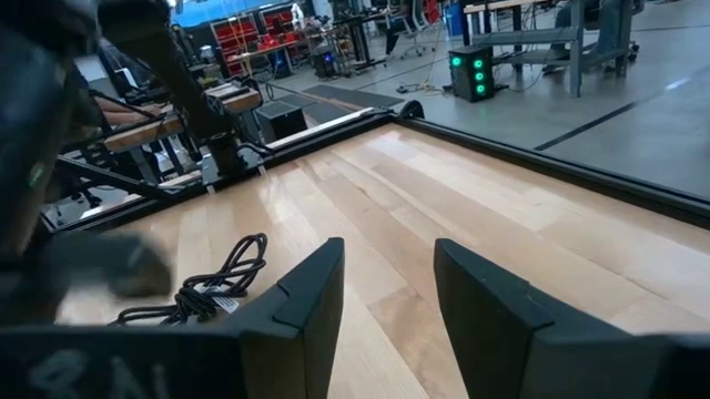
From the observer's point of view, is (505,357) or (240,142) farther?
(240,142)

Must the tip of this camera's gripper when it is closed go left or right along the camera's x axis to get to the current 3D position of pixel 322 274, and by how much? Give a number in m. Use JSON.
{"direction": "left", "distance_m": 0.018}

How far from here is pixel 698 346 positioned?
3.4cm

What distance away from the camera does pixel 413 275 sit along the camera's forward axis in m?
0.342

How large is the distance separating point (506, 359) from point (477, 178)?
0.443 meters

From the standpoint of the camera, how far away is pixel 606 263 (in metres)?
0.290

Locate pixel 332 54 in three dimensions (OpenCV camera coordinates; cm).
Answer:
(-31.0, -210.1, 526.3)

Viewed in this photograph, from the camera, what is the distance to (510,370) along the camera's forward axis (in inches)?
2.54

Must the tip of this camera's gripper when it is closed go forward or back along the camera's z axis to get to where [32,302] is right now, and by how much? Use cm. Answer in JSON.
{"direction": "forward", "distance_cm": 4.0}

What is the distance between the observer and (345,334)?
297 mm

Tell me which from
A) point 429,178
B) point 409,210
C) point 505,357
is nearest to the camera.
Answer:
point 505,357

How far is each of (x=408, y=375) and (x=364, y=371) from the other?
33 millimetres

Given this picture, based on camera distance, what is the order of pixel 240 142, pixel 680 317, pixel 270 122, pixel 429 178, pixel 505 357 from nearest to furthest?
pixel 505 357 → pixel 680 317 → pixel 429 178 → pixel 240 142 → pixel 270 122

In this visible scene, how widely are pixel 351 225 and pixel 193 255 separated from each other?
0.230m

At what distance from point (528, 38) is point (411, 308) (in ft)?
12.035

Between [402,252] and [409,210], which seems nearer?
[402,252]

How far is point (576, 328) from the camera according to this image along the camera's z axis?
2.29 inches

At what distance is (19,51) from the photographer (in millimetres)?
176

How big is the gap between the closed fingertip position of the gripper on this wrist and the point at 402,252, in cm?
27.8

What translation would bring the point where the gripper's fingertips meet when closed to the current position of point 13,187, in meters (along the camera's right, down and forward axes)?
(-0.158, -0.022, 0.043)

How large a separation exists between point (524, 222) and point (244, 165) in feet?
1.808

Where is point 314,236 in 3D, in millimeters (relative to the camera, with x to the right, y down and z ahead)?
(-50, 52, 462)

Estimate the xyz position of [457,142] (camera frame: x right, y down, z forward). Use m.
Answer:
(0.177, -0.092, 0.603)

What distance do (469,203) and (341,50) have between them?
5.306m

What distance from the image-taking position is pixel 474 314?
0.256 ft

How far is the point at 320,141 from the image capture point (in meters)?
0.778

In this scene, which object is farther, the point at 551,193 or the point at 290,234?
the point at 290,234
